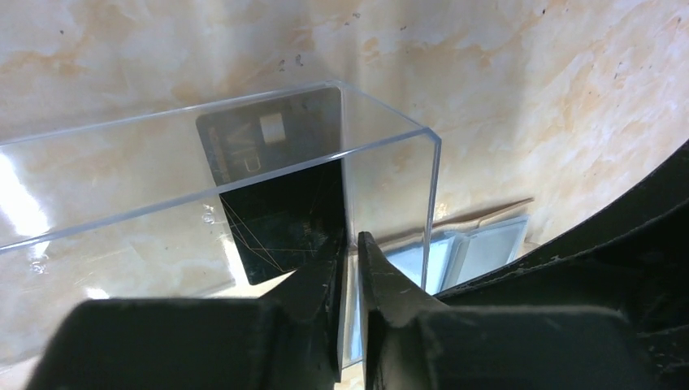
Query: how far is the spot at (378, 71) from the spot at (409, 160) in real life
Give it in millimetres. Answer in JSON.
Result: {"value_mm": 51}
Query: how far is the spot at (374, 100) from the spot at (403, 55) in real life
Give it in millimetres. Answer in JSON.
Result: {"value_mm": 22}
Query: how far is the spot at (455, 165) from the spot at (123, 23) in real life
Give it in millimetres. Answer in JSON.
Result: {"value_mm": 162}
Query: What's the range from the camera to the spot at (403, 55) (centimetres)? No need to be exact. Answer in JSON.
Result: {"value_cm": 15}
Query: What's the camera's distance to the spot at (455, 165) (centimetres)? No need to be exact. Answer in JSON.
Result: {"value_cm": 20}
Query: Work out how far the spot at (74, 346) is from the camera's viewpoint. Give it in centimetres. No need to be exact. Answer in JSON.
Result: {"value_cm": 3}
